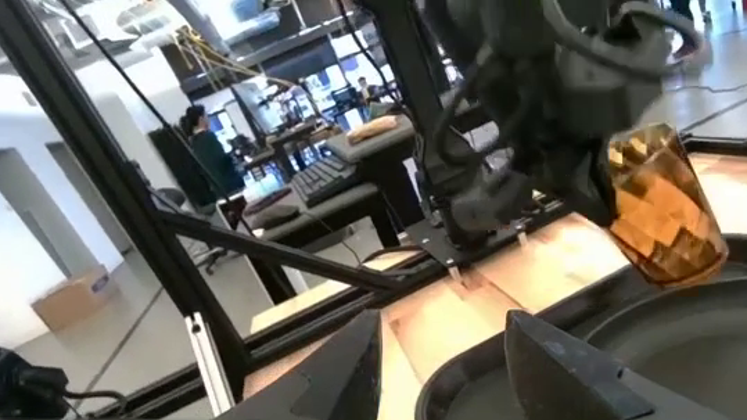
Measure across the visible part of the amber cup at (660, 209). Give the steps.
Real span: about 7.5 cm
Endpoints: (610, 232), (701, 191)
Apparent span = sqrt((701 - 610)^2 + (232 - 191)^2) = 100 px
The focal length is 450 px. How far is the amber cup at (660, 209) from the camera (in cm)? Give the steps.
Depth = focal length * real span / apparent span = 450 * 7.5 / 100 = 33.8 cm
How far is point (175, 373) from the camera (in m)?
0.619
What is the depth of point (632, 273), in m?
0.435
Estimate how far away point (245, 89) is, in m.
4.248
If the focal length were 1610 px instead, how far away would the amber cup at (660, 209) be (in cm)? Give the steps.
Depth = focal length * real span / apparent span = 1610 * 7.5 / 100 = 120.8 cm
